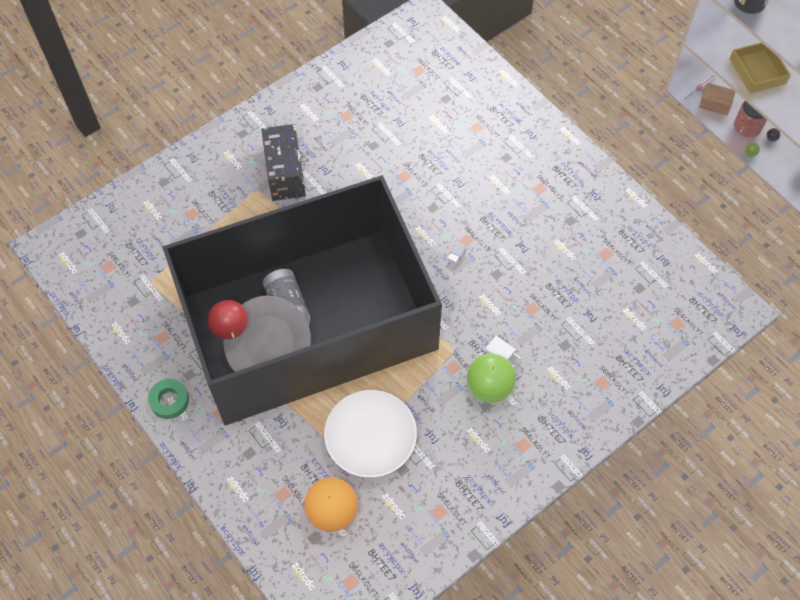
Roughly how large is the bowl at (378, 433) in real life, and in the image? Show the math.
Real size ≈ 14.7 cm
Edges: (325, 433), (416, 433)
Size in pixels = 416 − 325 = 91 px
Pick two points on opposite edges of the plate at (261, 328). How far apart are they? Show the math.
Real size ≈ 14.1 cm
Edges: (224, 342), (302, 314)
Size in pixels = √((302 − 224)² + (342 − 314)²) = 83 px
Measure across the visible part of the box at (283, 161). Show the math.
Real size ≈ 6.1 cm
Edges: (266, 164), (300, 159)
Size in pixels = √((300 − 266)² + (164 − 159)²) = 34 px
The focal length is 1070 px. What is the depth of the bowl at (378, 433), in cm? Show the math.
Distance = focal length × real size ÷ size in pixels = 1070 × 14.7 ÷ 91 = 172.8 cm
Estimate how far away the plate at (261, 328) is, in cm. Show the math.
Distance = focal length × real size ÷ size in pixels = 1070 × 14.1 ÷ 83 = 181.8 cm
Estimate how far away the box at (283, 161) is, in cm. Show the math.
Distance = focal length × real size ÷ size in pixels = 1070 × 6.1 ÷ 34 = 192.0 cm
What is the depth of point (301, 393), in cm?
175.6
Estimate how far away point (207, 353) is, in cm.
180.9
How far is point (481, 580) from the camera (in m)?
2.545
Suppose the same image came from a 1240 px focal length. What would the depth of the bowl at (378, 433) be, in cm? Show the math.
Distance = focal length × real size ÷ size in pixels = 1240 × 14.7 ÷ 91 = 200.3 cm
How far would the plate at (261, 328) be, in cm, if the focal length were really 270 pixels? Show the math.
Distance = focal length × real size ÷ size in pixels = 270 × 14.1 ÷ 83 = 45.9 cm
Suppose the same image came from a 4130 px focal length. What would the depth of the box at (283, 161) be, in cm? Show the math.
Distance = focal length × real size ÷ size in pixels = 4130 × 6.1 ÷ 34 = 741.0 cm
